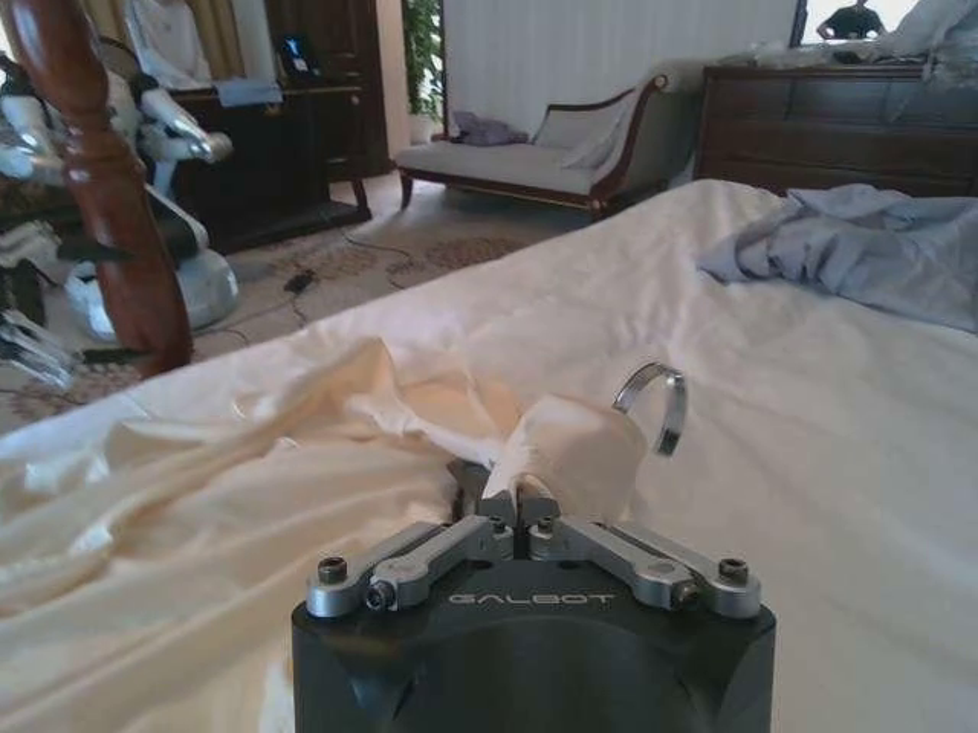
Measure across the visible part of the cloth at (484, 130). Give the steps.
Real span: about 46.5 cm
Opposite edges: (457, 126), (528, 138)
Span in pixels = sqrt((528 - 457)^2 + (138 - 126)^2) = 72 px
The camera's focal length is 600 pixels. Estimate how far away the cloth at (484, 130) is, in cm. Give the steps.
Depth = focal length * real span / span in pixels = 600 * 46.5 / 72 = 387.5 cm
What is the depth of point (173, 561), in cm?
40.3
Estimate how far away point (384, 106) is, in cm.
475.1
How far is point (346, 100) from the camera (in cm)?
335.8
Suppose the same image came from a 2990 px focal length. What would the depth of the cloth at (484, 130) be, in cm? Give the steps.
Depth = focal length * real span / span in pixels = 2990 * 46.5 / 72 = 1931.0 cm
